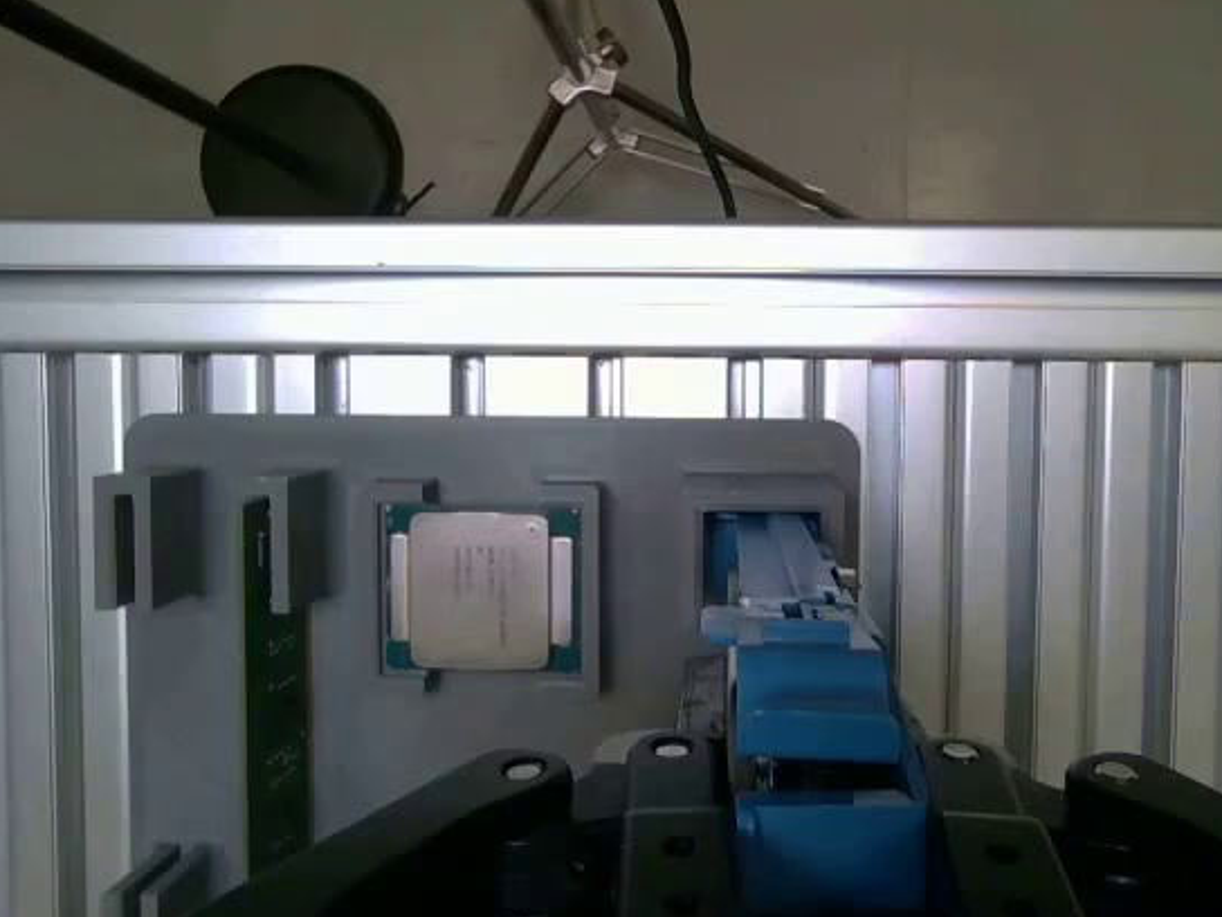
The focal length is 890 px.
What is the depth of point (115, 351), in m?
0.256
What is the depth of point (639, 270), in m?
0.251
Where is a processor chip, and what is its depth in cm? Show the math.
Location: (477, 589)
Opposite edges: (478, 513), (478, 668)
Size in the image = 668 − 513 = 155 px
Real size ≈ 4.2 cm
Depth = focal length × real size ÷ size in the image = 890 × 4.2 ÷ 155 = 24.1 cm
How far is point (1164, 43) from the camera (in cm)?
106.2
